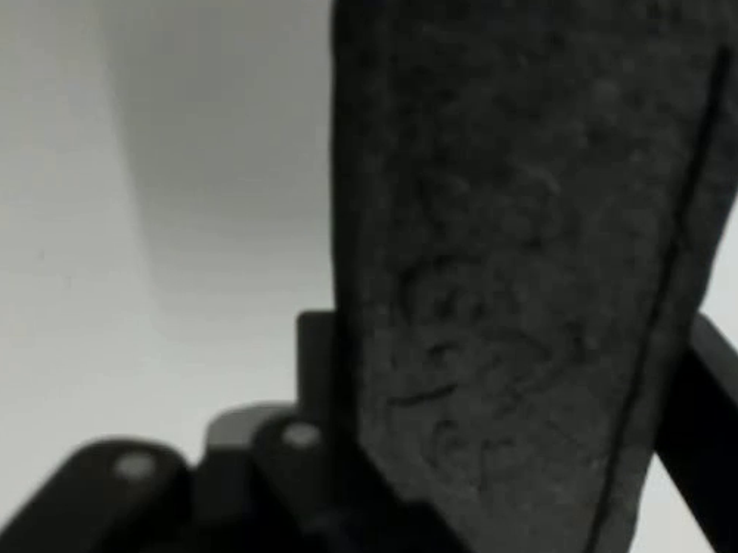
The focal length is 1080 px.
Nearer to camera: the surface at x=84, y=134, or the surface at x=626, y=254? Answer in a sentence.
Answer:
It looks like the surface at x=626, y=254 is nearer.
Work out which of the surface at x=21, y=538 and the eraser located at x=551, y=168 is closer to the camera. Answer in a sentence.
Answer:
The surface at x=21, y=538 is nearer.
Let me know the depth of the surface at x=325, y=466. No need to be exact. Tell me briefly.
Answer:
12 centimeters.
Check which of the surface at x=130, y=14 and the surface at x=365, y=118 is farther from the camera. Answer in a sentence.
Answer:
It's the surface at x=130, y=14.
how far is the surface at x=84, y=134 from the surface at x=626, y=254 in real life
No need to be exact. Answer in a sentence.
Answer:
I get 17 centimeters.
